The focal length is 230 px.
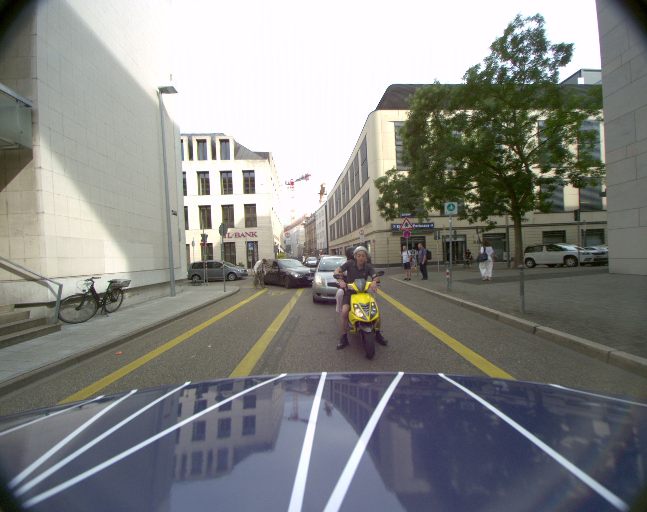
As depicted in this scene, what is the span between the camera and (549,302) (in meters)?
6.09

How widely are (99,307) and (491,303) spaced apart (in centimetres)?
1090

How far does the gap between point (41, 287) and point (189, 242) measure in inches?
825

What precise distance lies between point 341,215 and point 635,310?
4482 centimetres

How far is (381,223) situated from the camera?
25.9m

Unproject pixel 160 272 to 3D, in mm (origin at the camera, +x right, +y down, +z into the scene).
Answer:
(-6629, 568, 9150)

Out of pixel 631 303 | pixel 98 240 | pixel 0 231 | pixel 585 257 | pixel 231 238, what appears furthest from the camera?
pixel 231 238

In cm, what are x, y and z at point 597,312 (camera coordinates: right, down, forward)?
(594, 116, 495)

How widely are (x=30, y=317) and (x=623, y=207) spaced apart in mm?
18204

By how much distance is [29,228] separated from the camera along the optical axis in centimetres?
505

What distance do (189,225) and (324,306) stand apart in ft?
74.6

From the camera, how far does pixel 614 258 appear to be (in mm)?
8673

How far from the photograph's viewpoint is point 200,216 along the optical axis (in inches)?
969

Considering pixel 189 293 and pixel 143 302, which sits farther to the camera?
pixel 189 293

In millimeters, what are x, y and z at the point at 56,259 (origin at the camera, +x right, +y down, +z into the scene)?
(-6361, 20, 5391)

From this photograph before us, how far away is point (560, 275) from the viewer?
10.1m

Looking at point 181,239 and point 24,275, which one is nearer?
point 24,275

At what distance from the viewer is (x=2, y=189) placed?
5013 millimetres

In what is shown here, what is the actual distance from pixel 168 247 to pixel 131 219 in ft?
5.95

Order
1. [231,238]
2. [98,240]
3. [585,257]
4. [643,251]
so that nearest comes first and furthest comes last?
[98,240] → [643,251] → [585,257] → [231,238]

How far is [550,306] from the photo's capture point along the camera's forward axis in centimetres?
562

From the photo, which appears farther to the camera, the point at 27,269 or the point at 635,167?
the point at 635,167

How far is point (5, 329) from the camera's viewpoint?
4.57 m
